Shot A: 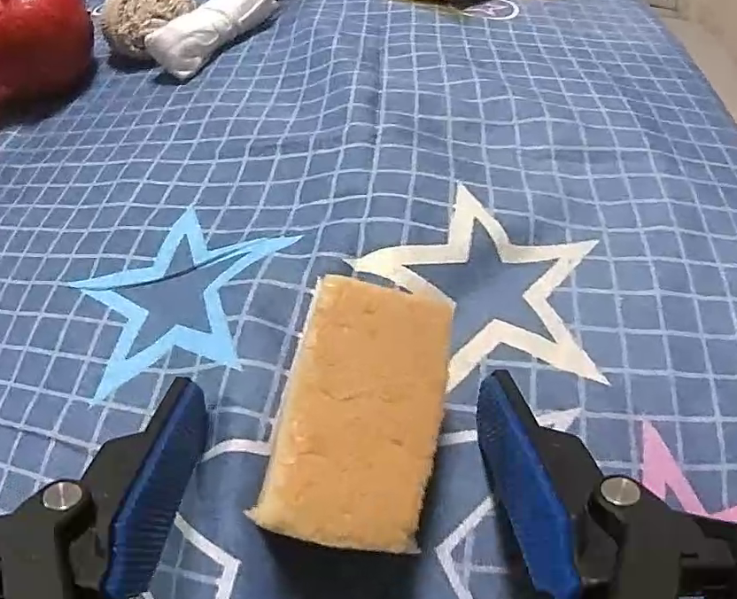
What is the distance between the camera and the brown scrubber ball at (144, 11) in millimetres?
Relative to the camera, the brown scrubber ball at (144, 11) sits at a depth of 236 mm.
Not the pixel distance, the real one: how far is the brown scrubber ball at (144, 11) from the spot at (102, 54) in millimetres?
The brown scrubber ball at (144, 11) and the spot at (102, 54) are 53 mm apart.
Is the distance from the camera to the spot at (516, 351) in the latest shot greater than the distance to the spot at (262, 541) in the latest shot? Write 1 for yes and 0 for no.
1
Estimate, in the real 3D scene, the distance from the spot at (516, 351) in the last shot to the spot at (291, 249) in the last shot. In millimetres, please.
The spot at (291, 249) in the last shot lies at a distance from the spot at (516, 351) in the last shot of about 67 mm.
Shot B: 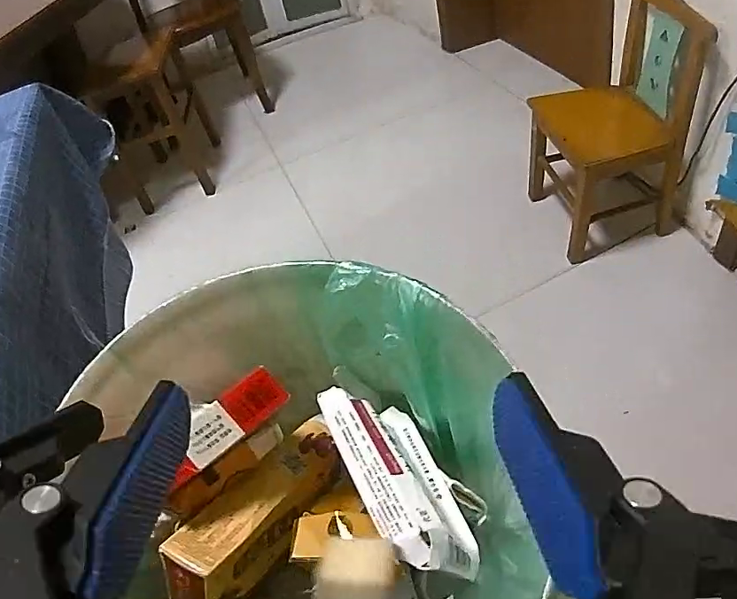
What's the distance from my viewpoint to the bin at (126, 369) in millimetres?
The depth of the bin at (126, 369) is 264 mm.
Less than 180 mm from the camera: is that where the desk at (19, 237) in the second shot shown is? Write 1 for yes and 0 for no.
0
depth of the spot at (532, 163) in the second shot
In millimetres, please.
The scene depth at the spot at (532, 163) in the second shot is 1188 mm.
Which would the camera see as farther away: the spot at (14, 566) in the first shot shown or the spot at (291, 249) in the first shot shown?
Measured from the camera, the farther of the spot at (14, 566) in the first shot shown and the spot at (291, 249) in the first shot shown is the spot at (291, 249) in the first shot shown.
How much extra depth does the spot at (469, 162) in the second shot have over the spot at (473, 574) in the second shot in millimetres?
The additional distance from the camera to the spot at (469, 162) in the second shot, beyond the spot at (473, 574) in the second shot, is 1172 mm.
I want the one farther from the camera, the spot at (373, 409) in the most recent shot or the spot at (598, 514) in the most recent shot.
Measured from the camera, the farther of the spot at (373, 409) in the most recent shot and the spot at (598, 514) in the most recent shot is the spot at (373, 409) in the most recent shot.
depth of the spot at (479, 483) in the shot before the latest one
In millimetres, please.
The spot at (479, 483) in the shot before the latest one lies at roughly 108 mm from the camera.
